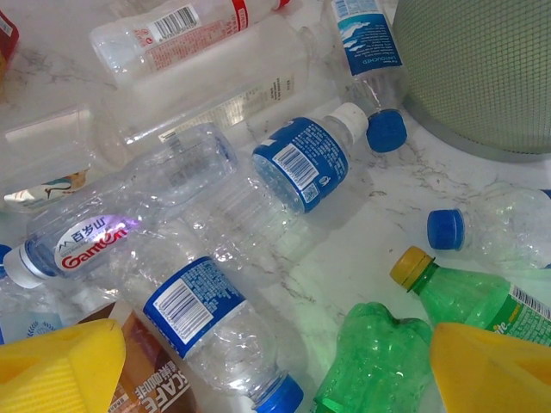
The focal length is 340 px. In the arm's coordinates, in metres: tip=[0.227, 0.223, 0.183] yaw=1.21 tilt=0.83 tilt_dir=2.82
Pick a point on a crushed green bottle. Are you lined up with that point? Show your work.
Crushed green bottle: pixel (379, 362)
Spot straight below the gripper: (289, 346)
Offset right in the image ≈ 0.054 m
Offset up in the image ≈ -0.010 m
Image right, in the arm's axes = (cos(yaw), sin(yaw)) = (cos(1.21), sin(1.21)) = (0.353, 0.936)
Image up, in the arm's axes = (-sin(yaw), cos(yaw)) = (-0.936, 0.353)
Move = offset right × image right + offset up × image up = 0.054 × (0.353, 0.936) + (-0.010) × (-0.936, 0.353) = (0.028, 0.047) m
Target = tip + move = (0.227, 0.223) + (0.028, 0.047) = (0.255, 0.270) m
Length of the move = √(0.028² + 0.047²) = 0.055 m
Lined up (within 0.02 m)? 0.055 ≥ 0.02, so no
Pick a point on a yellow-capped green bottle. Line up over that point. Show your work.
Yellow-capped green bottle: pixel (482, 300)
Spot straight below the gripper: (289, 346)
Offset right in the image ≈ 0.121 m
Offset up in the image ≈ 0.025 m
Image right, in the arm's axes = (cos(yaw), sin(yaw)) = (cos(1.21), sin(1.21)) = (0.353, 0.936)
Image up, in the arm's axes = (-sin(yaw), cos(yaw)) = (-0.936, 0.353)
Move = offset right × image right + offset up × image up = 0.121 × (0.353, 0.936) + 0.025 × (-0.936, 0.353) = (0.019, 0.122) m
Target = tip + move = (0.227, 0.223) + (0.019, 0.122) = (0.246, 0.345) m
Length of the move = √(0.019² + 0.122²) = 0.123 m
Lined up to begin with (within 0.02 m)? 0.123 ≥ 0.02, so no
